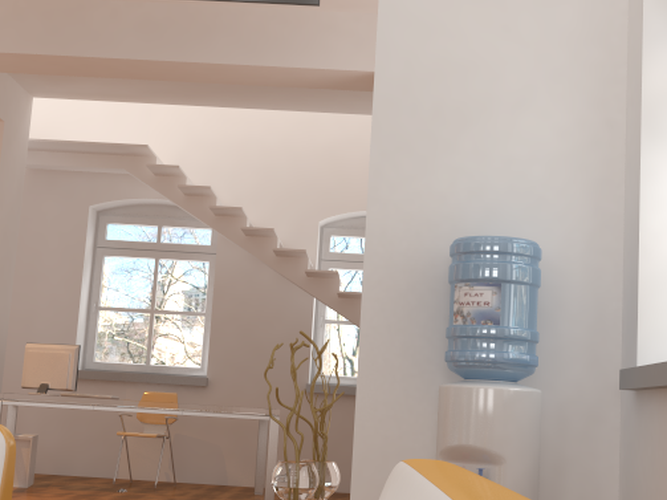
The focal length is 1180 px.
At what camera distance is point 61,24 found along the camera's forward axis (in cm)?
787

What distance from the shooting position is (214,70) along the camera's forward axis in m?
7.98

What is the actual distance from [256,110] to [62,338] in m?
2.95

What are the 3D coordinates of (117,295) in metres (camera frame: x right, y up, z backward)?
(-2.51, -0.52, -13.72)

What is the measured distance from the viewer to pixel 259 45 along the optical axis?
25.6ft

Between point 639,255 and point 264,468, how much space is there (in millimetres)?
6216

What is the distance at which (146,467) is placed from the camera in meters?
11.4

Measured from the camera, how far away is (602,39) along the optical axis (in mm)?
5211

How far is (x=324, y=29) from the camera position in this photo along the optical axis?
780 cm

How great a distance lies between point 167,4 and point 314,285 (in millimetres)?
3721

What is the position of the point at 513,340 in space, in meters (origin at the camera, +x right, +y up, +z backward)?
(0.71, -0.35, -4.63)

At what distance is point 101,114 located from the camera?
1185cm

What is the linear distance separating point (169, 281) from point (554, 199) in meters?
9.09

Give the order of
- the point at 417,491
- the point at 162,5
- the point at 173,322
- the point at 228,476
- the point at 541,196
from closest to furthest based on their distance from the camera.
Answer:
the point at 417,491 < the point at 541,196 < the point at 162,5 < the point at 228,476 < the point at 173,322

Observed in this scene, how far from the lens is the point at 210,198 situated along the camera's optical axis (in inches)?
434

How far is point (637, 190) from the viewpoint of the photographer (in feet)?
15.9

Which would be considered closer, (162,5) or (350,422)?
(162,5)

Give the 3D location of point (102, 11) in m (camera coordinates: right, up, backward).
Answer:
(-1.55, 1.60, -7.87)

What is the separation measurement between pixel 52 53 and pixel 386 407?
159 inches

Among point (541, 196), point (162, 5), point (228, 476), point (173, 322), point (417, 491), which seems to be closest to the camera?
point (417, 491)

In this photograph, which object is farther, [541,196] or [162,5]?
[162,5]

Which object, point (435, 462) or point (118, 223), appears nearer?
point (435, 462)

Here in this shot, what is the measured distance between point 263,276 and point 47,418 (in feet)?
8.16
